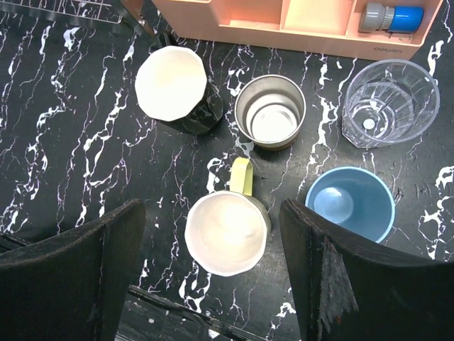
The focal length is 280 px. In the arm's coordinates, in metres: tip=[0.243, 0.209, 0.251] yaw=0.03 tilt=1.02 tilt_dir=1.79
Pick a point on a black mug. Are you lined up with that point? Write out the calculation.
Black mug: at (175, 92)
Spot straight below the gripper: (252, 204)
Offset right in the picture: about -0.082 m
Offset up in the picture: about 0.121 m
Picture right, in the arm's axes = (cos(yaw), sin(yaw)) = (cos(0.03), sin(0.03)) = (1.000, 0.030)
Picture up, in the arm's axes = (-sin(yaw), cos(yaw)) = (-0.030, 1.000)
Move = offset right * picture right + offset up * picture up = -0.082 * (1.000, 0.030) + 0.121 * (-0.030, 1.000) = (-0.086, 0.119) m
Target = tip + move = (0.243, 0.209) + (-0.086, 0.119) = (0.157, 0.328) m
Length of the move = sqrt((-0.086)^2 + 0.119^2) = 0.147 m
Lined up (within 0.02 m)? 0.147 >= 0.02, so no
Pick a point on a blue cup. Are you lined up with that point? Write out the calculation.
Blue cup: at (350, 197)
Spot straight below the gripper: (252, 204)
Offset right in the picture: about 0.106 m
Offset up in the picture: about 0.009 m
Picture right, in the arm's axes = (cos(yaw), sin(yaw)) = (cos(0.03), sin(0.03)) = (1.000, 0.030)
Picture up, in the arm's axes = (-sin(yaw), cos(yaw)) = (-0.030, 1.000)
Move = offset right * picture right + offset up * picture up = 0.106 * (1.000, 0.030) + 0.009 * (-0.030, 1.000) = (0.106, 0.012) m
Target = tip + move = (0.243, 0.209) + (0.106, 0.012) = (0.349, 0.221) m
Length of the move = sqrt(0.106^2 + 0.012^2) = 0.107 m
Lined up (within 0.02 m)? 0.107 >= 0.02, so no
